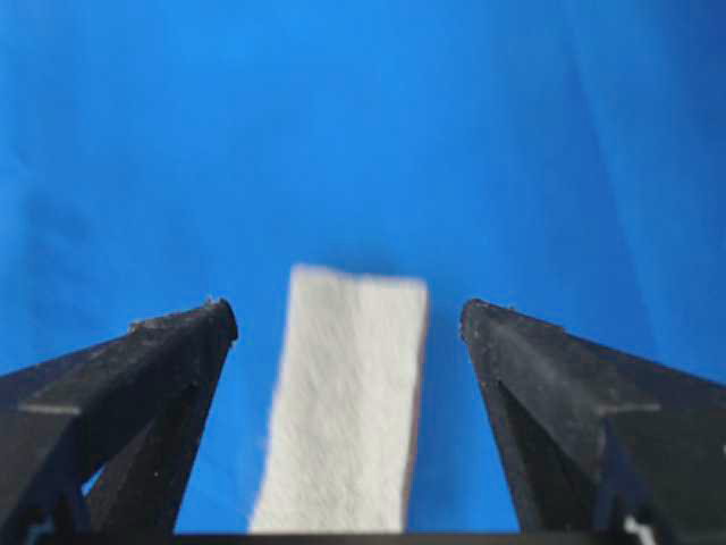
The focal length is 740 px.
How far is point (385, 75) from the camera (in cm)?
35.2
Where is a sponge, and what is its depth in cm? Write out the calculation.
Pixel: (345, 399)
Endpoints: (274, 398), (417, 414)
Span in the image = √((417 - 274)² + (414 - 398)²) = 144 px
Physical span ≈ 5.5 cm
Distance = focal length · physical span / span in the image = 740 · 5.5 / 144 = 28.3 cm
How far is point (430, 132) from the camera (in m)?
0.343
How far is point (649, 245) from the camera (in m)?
0.326
